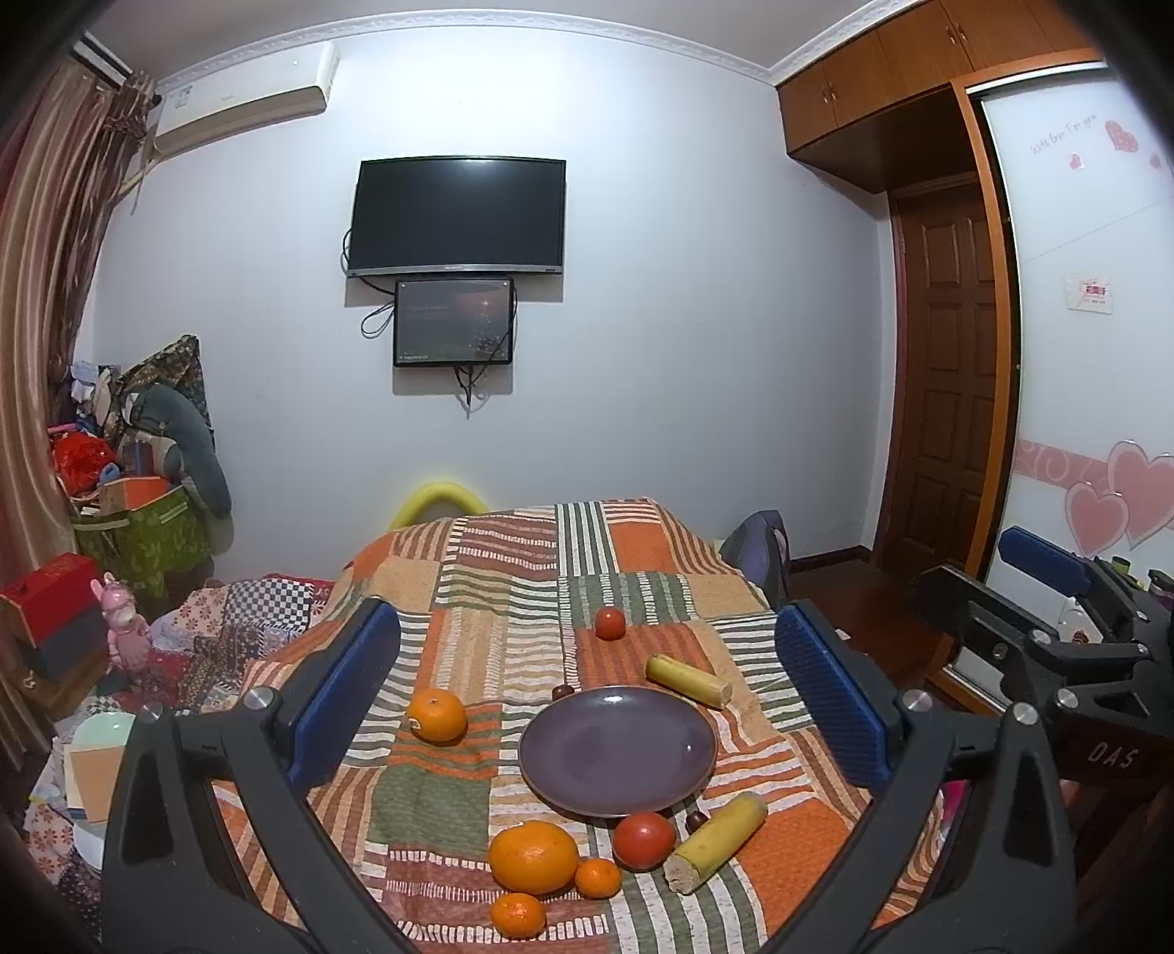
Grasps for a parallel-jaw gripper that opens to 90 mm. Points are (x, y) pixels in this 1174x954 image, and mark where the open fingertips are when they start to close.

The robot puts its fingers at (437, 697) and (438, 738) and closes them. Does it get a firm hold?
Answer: Yes

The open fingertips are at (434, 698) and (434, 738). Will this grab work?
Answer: Yes

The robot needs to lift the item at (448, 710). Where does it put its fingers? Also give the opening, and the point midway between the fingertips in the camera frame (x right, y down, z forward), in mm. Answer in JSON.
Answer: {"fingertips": [[401, 721], [473, 714]], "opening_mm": 80, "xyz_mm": [-162, 263, 415]}

